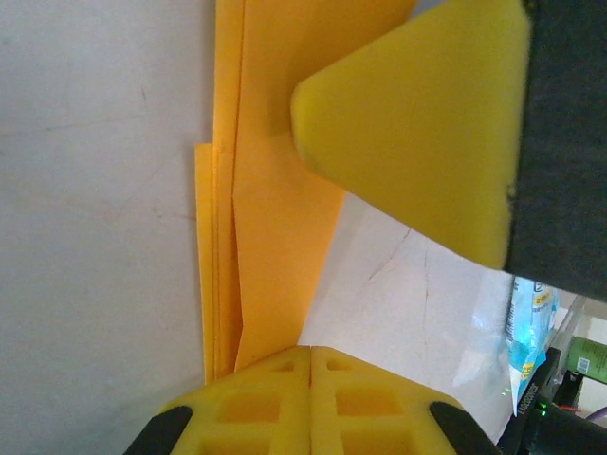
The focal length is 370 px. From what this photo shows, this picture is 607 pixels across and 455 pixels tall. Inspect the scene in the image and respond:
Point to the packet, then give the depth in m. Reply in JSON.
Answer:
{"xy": [526, 333], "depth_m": 0.227}

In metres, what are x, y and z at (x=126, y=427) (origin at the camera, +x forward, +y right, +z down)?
(0.067, -0.032, 0.037)

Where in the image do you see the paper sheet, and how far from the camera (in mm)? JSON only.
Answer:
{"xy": [275, 209], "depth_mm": 78}

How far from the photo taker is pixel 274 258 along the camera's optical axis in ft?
0.264

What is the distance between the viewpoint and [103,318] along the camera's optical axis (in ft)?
0.198

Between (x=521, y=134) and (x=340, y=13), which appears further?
(x=340, y=13)

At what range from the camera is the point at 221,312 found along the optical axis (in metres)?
0.075

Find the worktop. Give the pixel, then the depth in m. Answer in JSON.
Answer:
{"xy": [94, 237], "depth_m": 0.057}

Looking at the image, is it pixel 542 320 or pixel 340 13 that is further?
pixel 542 320

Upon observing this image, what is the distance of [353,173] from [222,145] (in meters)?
0.024

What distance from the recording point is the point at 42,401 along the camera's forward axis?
56 mm

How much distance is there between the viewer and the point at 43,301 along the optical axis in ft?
0.177

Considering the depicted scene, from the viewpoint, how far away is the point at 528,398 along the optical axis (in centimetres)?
34.3

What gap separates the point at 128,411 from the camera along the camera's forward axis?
6.7 centimetres

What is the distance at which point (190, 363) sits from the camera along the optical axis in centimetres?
7.4

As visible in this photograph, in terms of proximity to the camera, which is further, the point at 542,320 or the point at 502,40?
the point at 542,320

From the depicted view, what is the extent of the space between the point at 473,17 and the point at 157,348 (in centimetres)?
7.0

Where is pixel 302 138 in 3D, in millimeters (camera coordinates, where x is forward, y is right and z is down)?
(67, 0, -16)
